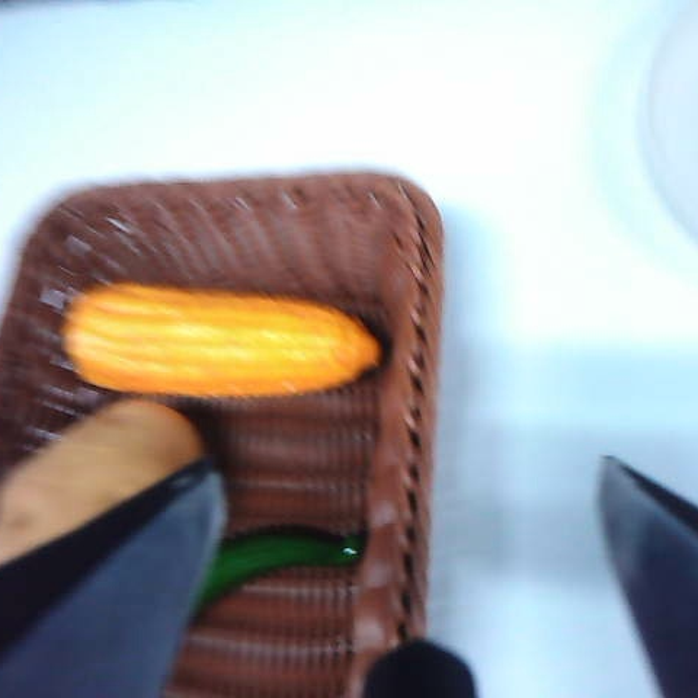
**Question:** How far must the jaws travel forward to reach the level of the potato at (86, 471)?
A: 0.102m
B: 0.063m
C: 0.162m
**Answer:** A

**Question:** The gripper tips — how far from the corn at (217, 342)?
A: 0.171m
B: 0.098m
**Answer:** A

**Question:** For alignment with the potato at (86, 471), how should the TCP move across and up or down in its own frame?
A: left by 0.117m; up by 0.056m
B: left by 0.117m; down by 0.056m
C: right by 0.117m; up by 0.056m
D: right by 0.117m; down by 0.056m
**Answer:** B

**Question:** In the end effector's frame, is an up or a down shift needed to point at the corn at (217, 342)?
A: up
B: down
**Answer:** B

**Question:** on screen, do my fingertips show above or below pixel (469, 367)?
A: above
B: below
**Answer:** B

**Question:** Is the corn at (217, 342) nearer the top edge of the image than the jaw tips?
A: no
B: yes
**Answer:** B

